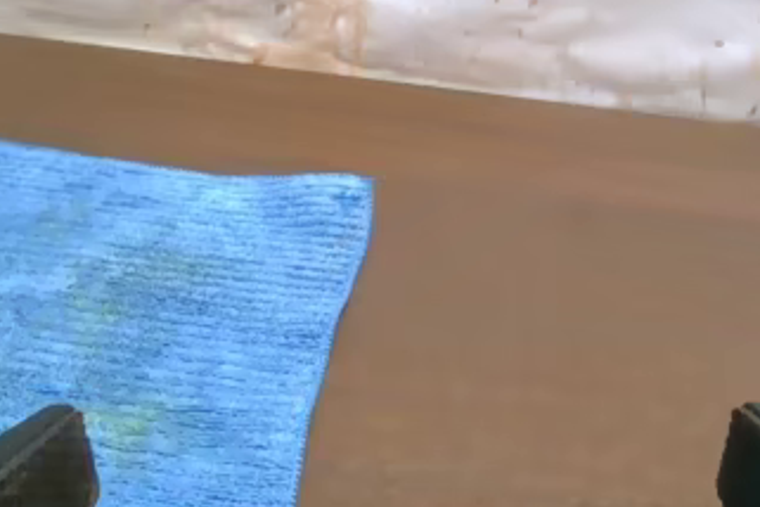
Along the approach direction, how far is the cloth at column 3, row 332 past the fingertips? Tell me briefly. It may not be in the frame, in which case answer 'none'. -> 0.188 m along the approach axis.
